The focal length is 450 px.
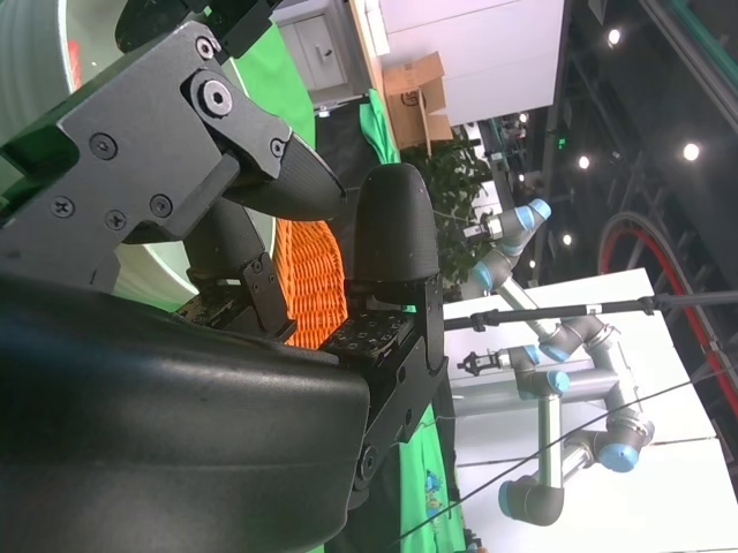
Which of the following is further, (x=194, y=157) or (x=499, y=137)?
(x=499, y=137)

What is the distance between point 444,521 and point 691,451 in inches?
51.04

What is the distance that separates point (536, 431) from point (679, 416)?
576mm

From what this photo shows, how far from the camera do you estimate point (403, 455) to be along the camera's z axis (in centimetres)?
89.7

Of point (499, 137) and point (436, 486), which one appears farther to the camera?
point (499, 137)

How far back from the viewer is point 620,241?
5937 millimetres

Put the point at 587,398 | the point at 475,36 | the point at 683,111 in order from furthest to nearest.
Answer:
the point at 683,111 → the point at 475,36 → the point at 587,398

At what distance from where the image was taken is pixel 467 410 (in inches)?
70.27

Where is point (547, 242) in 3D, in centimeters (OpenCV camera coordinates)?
(237.4, -44.9, 615.9)

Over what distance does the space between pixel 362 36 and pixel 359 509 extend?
1.993m

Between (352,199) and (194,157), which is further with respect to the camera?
(352,199)

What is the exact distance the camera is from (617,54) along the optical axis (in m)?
4.874

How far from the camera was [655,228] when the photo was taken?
491.1 centimetres

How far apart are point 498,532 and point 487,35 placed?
2614 millimetres

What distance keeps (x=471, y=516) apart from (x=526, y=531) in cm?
23.0

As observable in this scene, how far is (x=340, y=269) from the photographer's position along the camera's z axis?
0.562 meters

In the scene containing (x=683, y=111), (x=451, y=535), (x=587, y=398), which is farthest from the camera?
(x=683, y=111)

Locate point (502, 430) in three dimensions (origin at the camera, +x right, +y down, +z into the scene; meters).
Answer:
(0.569, 0.692, 1.992)

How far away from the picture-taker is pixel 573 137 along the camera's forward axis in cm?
615.5

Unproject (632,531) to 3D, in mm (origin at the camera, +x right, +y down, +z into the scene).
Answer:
(1029, 1025, 1770)

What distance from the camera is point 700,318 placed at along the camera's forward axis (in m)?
4.323

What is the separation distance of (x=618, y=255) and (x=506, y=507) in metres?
5.335

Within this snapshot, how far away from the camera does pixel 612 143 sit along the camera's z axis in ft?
17.780
